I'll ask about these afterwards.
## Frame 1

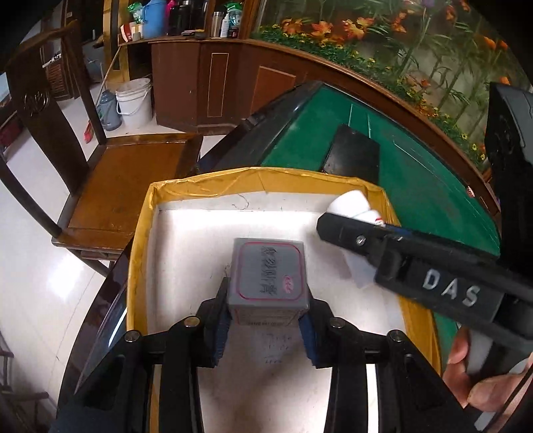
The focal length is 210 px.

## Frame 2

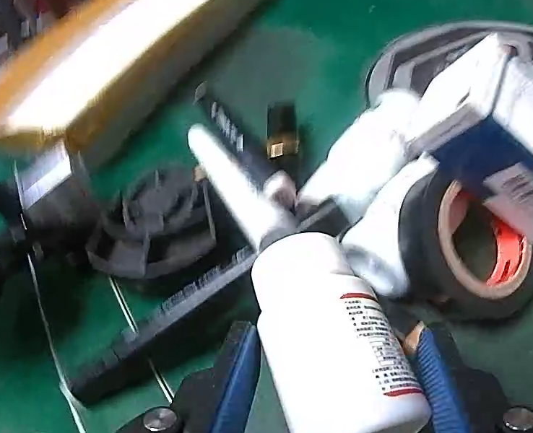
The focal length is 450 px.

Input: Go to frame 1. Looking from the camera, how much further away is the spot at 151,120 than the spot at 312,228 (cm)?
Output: 116.4 centimeters.
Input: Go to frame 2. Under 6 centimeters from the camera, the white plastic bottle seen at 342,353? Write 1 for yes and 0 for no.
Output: 0
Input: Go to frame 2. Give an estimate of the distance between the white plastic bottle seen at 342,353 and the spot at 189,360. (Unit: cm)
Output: 9.8 centimeters.
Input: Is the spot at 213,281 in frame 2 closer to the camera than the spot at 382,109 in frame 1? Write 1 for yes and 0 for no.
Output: 1
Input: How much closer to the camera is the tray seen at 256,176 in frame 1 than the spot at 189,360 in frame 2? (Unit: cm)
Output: 5.6 centimeters.
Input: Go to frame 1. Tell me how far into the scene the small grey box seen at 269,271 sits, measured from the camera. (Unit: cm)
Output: 9.3 centimeters.
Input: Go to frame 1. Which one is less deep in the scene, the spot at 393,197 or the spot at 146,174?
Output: The spot at 393,197.
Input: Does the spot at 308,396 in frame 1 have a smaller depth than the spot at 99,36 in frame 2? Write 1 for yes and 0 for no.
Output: 1
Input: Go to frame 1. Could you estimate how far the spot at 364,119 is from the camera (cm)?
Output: 34.7 centimeters.
